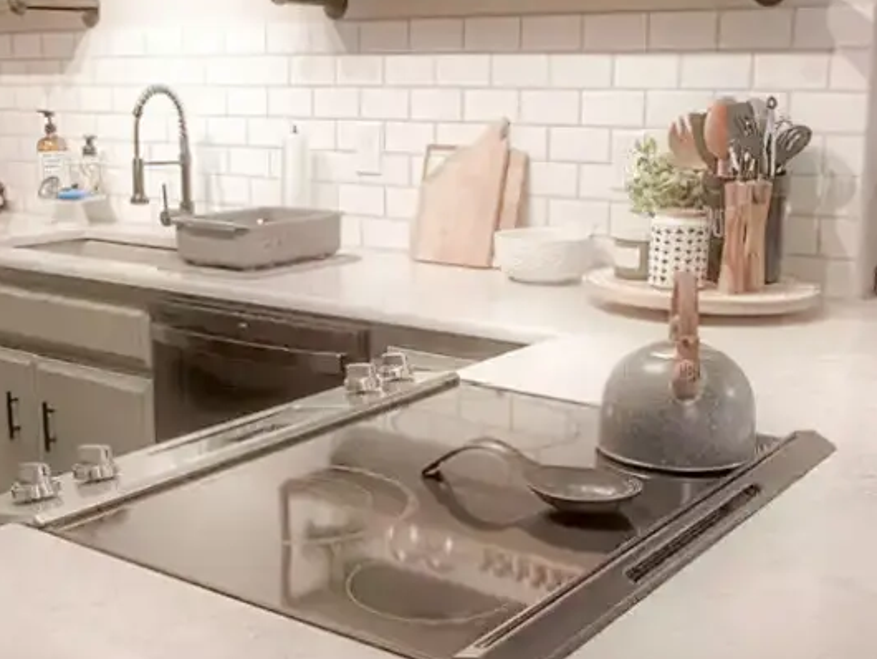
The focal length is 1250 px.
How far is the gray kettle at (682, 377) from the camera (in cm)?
155.0
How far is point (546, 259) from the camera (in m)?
2.939
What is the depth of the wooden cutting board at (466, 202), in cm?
319.4
